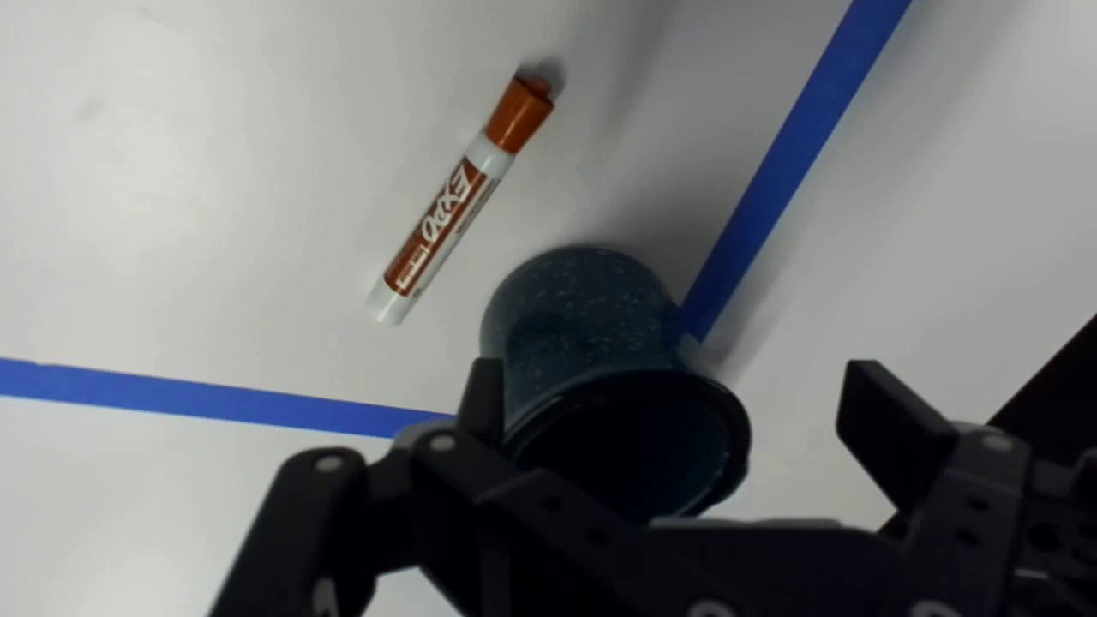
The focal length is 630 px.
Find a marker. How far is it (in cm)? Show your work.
Location: (443, 210)
Edges: (380, 322), (543, 76)
Apparent size = sqrt((543 - 380)**2 + (322 - 76)**2) = 295 px
True size ~ 12.5 cm
Distance = focal length * true size / apparent size = 630 * 12.5 / 295 = 26.7 cm
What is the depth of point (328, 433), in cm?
32.6
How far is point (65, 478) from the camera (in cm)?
31.4
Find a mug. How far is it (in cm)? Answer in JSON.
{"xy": [590, 318], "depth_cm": 24.1}
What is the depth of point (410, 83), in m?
0.229
